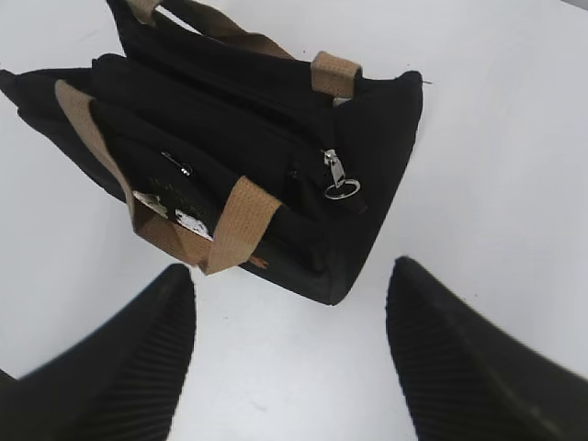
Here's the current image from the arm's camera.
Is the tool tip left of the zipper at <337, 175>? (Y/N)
Y
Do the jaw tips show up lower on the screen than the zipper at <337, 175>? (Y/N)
Y
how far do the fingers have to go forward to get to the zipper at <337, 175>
roughly 14 centimetres
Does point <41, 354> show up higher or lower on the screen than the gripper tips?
lower
